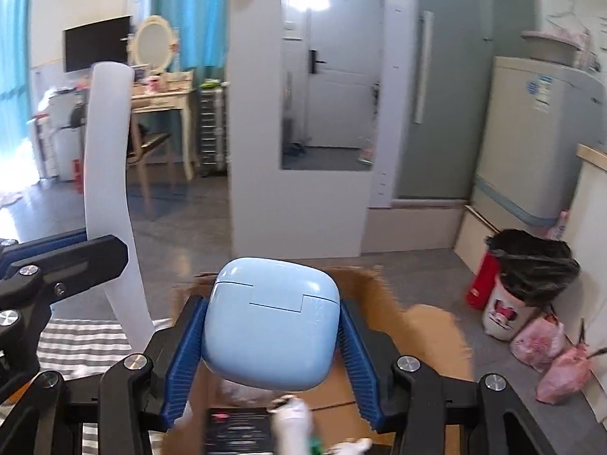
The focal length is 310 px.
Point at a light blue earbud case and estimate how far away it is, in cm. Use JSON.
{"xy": [273, 328], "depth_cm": 9.4}
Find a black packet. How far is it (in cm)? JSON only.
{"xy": [240, 449], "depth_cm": 26.2}
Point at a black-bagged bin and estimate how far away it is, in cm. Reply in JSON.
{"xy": [524, 283], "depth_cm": 78.7}
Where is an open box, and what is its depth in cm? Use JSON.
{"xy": [433, 328], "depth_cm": 26.8}
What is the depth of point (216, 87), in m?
2.13
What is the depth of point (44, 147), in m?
2.20
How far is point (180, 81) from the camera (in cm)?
221.5
